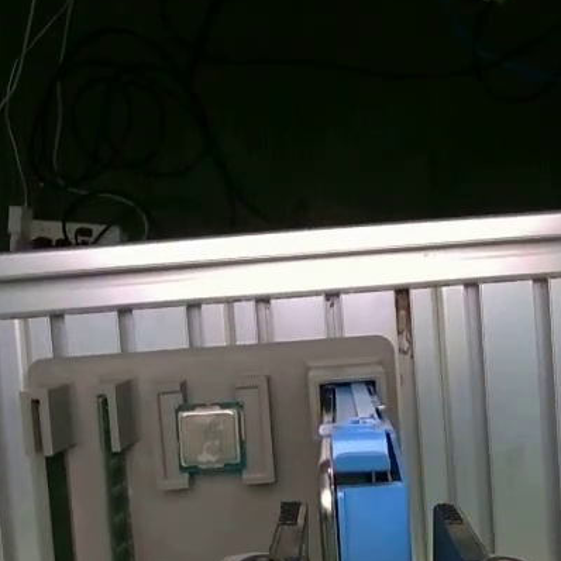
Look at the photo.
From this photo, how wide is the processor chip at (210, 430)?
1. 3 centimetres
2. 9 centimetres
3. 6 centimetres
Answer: 1
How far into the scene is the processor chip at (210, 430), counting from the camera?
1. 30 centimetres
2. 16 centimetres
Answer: 1
